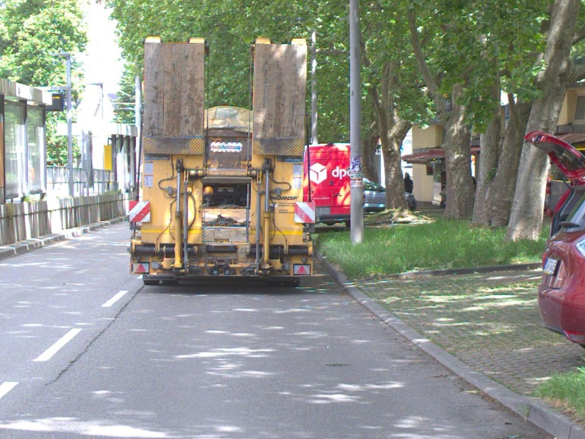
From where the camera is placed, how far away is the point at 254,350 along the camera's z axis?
50.9 ft

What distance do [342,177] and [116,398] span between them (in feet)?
120

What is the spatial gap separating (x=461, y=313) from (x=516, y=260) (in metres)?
7.28

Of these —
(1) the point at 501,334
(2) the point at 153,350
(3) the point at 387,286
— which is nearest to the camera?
(2) the point at 153,350

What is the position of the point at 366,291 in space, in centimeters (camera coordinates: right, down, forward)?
(103, 100, 2340)

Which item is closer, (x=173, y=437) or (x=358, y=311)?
(x=173, y=437)

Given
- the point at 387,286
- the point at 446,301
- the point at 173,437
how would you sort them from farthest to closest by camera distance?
the point at 387,286 → the point at 446,301 → the point at 173,437

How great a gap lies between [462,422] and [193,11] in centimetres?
4340

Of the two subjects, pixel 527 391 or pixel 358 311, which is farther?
pixel 358 311

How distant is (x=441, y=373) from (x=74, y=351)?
3515mm

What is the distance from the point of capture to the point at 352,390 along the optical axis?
12.7 meters

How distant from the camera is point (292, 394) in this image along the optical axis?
1237cm

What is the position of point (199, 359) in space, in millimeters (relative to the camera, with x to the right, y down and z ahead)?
(-830, 1240, 14939)

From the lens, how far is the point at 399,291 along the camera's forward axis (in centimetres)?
2324

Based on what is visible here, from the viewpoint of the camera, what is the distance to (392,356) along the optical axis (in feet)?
49.7

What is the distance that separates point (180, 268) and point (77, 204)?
23.4 meters

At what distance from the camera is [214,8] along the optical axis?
52.9 meters

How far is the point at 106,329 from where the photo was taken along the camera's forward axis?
17.5 meters

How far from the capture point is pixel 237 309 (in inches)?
802

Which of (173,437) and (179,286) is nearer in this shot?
(173,437)

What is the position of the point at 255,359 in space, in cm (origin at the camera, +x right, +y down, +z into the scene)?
(-33, 123, 1480)

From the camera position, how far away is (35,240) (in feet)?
120

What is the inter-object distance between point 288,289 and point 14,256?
9.25 meters
